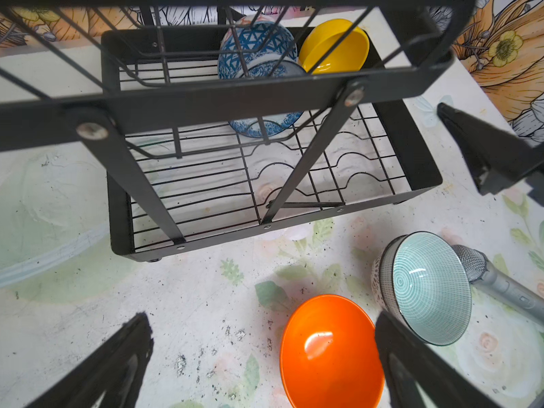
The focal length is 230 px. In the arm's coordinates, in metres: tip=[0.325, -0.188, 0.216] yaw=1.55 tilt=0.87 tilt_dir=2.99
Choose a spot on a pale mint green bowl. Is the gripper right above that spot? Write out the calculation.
Pale mint green bowl: pixel (423, 278)
Going straight down, the gripper lands at: (235, 309)
Offset right in the picture ≈ 0.245 m
Offset up in the picture ≈ 0.033 m
Picture right, in the arm's axes = (cos(yaw), sin(yaw)) = (cos(1.55), sin(1.55)) = (0.021, 1.000)
Picture up, in the arm's axes = (-sin(yaw), cos(yaw)) = (-1.000, 0.021)
Move = offset right × picture right + offset up × picture up = 0.245 × (0.021, 1.000) + 0.033 × (-1.000, 0.021) = (-0.028, 0.246) m
Goal = tip + move = (0.325, -0.188) + (-0.028, 0.246) = (0.297, 0.058) m
Length of the move = √((-0.028)² + 0.246²) = 0.248 m
Lined up (within 0.02 m)? 0.248 ≥ 0.02, so no
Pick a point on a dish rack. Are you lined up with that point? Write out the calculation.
Dish rack: pixel (203, 186)
Going straight down, the gripper lands at: (235, 309)
Offset right in the picture ≈ -0.051 m
Offset up in the picture ≈ 0.148 m
Picture right, in the arm's axes = (cos(yaw), sin(yaw)) = (cos(1.55), sin(1.55)) = (0.021, 1.000)
Picture up, in the arm's axes = (-sin(yaw), cos(yaw)) = (-1.000, 0.021)
Move = offset right × picture right + offset up × picture up = -0.051 × (0.021, 1.000) + 0.148 × (-1.000, 0.021) = (-0.149, -0.048) m
Goal = tip + move = (0.325, -0.188) + (-0.149, -0.048) = (0.176, -0.236) m
Length of the move = √((-0.149)² + (-0.048)²) = 0.157 m
Lined up (within 0.02 m)? 0.157 ≥ 0.02, so no
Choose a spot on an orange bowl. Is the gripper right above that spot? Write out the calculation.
Orange bowl: pixel (330, 364)
Going straight down, the gripper lands at: (235, 309)
Offset right in the picture ≈ 0.109 m
Offset up in the picture ≈ -0.054 m
Picture right, in the arm's axes = (cos(yaw), sin(yaw)) = (cos(1.55), sin(1.55)) = (0.021, 1.000)
Picture up, in the arm's axes = (-sin(yaw), cos(yaw)) = (-1.000, 0.021)
Move = offset right × picture right + offset up × picture up = 0.109 × (0.021, 1.000) + (-0.054) × (-1.000, 0.021) = (0.056, 0.108) m
Goal = tip + move = (0.325, -0.188) + (0.056, 0.108) = (0.381, -0.080) m
Length of the move = √(0.056² + 0.108²) = 0.122 m
Lined up (within 0.02 m)? 0.122 ≥ 0.02, so no
